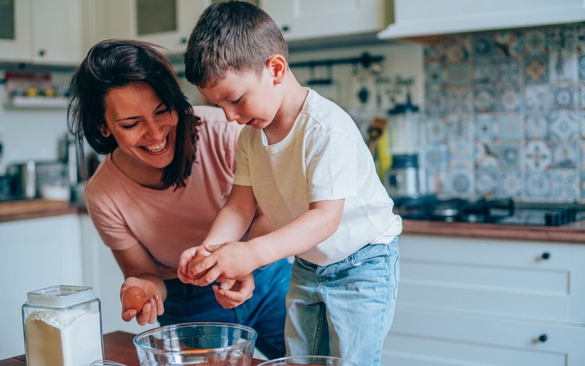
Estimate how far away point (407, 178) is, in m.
2.46
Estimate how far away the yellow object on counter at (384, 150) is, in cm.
259.6
